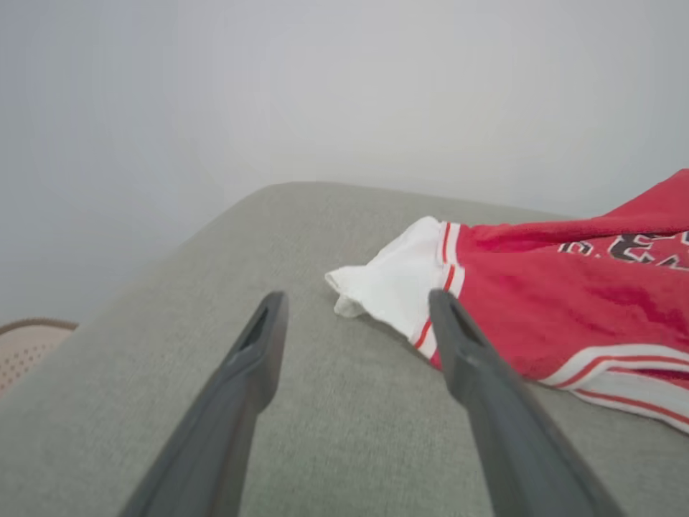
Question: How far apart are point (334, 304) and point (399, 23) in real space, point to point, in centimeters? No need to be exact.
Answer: About 41 cm.

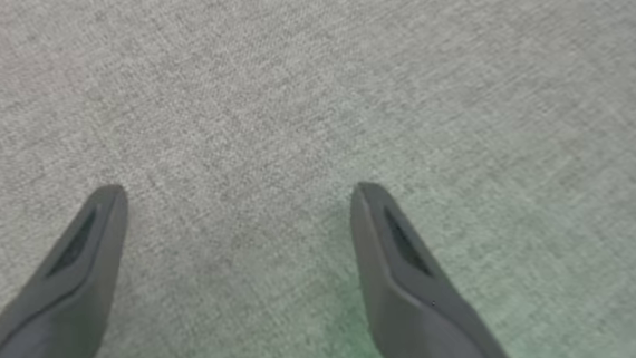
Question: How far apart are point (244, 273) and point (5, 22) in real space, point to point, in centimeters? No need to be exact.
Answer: About 10 cm.

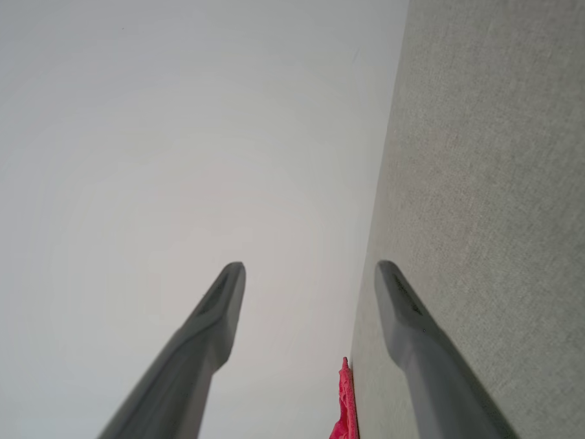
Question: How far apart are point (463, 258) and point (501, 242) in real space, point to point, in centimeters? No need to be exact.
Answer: About 4 cm.

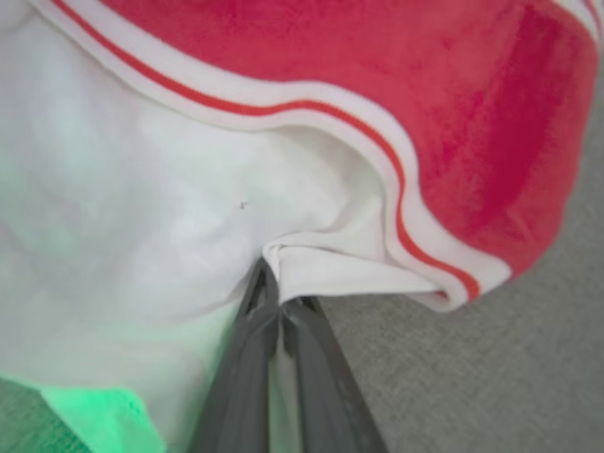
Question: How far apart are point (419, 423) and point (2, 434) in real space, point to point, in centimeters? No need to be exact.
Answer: About 12 cm.

